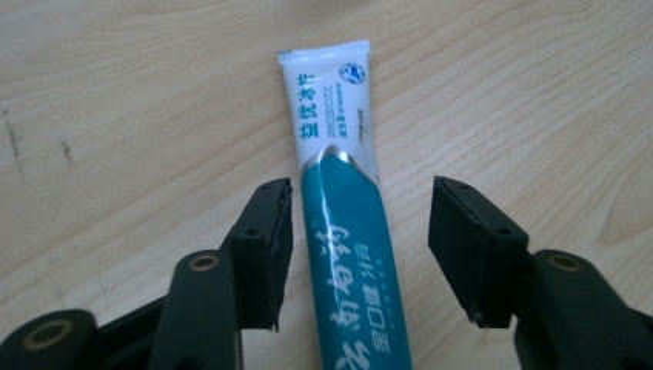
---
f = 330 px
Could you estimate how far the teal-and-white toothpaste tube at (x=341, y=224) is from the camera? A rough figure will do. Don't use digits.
Twelve centimetres
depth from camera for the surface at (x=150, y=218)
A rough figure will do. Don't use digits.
Fifteen centimetres
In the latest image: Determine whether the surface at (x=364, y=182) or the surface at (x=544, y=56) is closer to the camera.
The surface at (x=364, y=182)
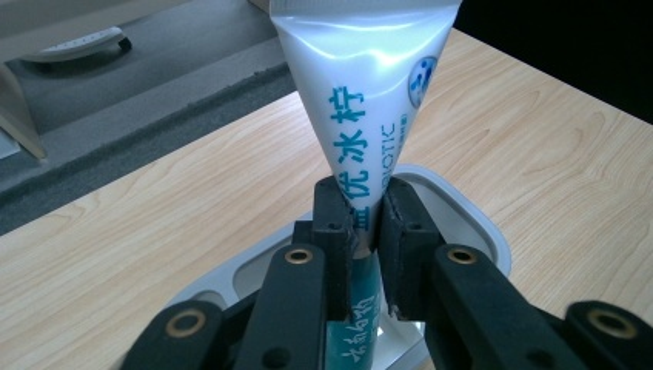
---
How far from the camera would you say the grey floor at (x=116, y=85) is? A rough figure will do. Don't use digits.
One hundred thirty-nine centimetres
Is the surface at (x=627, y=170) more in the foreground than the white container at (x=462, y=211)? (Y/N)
N
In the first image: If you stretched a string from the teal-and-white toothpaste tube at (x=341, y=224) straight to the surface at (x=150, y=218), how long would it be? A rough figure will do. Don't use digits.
Nine centimetres
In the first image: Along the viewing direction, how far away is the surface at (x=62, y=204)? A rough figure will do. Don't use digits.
Fifteen centimetres
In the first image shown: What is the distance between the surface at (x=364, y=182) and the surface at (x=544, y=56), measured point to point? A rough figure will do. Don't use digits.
Thirteen centimetres
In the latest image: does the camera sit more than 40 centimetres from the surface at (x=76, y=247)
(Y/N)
N
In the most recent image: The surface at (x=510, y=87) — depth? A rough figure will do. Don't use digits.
Thirty-nine centimetres
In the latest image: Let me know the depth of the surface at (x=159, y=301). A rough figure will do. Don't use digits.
Twenty-five centimetres
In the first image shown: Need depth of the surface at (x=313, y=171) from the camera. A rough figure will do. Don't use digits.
Thirteen centimetres
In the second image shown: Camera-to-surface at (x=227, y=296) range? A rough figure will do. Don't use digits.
Fourteen centimetres
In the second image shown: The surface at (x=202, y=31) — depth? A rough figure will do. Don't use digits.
One hundred sixty-four centimetres
